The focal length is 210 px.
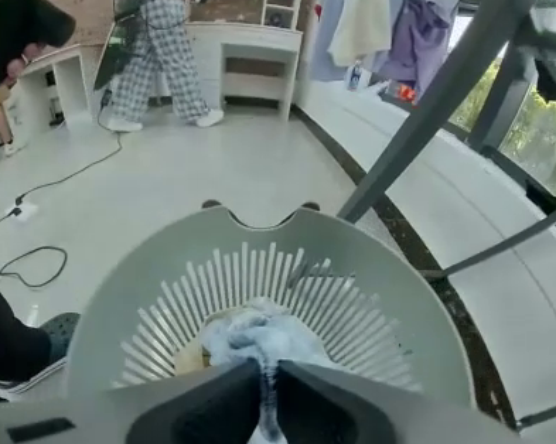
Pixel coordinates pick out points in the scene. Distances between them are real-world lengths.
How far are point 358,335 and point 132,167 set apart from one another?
110.7 centimetres

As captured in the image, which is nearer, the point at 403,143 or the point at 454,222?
the point at 403,143

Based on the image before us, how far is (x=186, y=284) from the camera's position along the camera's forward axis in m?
0.257

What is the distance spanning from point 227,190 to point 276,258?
59.6cm

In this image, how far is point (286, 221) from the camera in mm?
276

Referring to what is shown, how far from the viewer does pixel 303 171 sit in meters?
1.084

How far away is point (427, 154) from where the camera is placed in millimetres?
617

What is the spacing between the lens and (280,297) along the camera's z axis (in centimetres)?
34.5

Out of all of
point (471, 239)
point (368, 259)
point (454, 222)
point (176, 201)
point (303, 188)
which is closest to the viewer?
point (368, 259)

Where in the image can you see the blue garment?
(246,335)

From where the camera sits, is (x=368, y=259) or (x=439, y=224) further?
(x=439, y=224)

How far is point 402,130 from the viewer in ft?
0.521

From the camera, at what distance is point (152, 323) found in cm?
21.4

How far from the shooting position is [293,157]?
1210 millimetres

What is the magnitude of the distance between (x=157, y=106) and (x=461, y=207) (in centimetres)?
257.0

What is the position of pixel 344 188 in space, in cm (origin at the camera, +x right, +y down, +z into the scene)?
(31.6, -16.3, 101.3)

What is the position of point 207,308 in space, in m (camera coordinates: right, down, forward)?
(-0.109, 0.131, 0.300)

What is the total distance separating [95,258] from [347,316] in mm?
648
